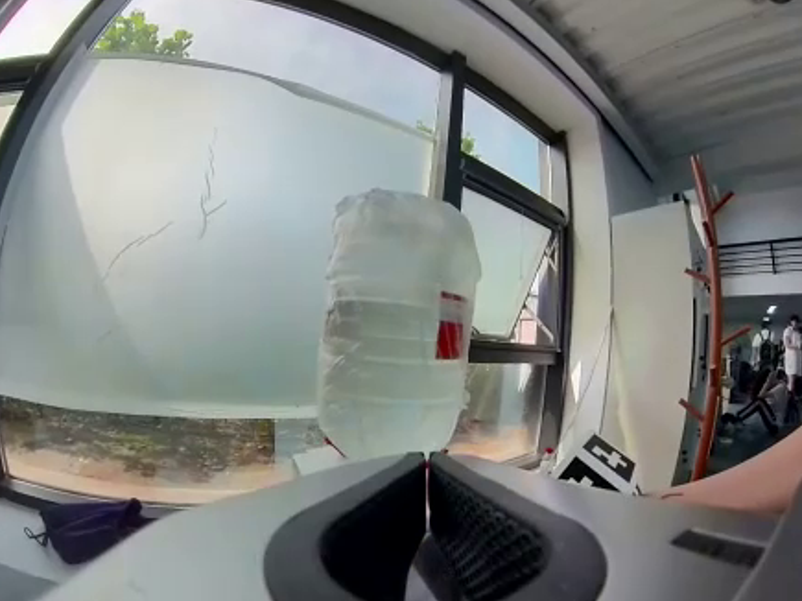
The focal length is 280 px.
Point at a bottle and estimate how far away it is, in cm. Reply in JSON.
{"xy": [404, 268], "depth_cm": 39.2}
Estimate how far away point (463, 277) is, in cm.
44.4
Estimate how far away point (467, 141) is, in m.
1.285
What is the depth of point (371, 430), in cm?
37.6
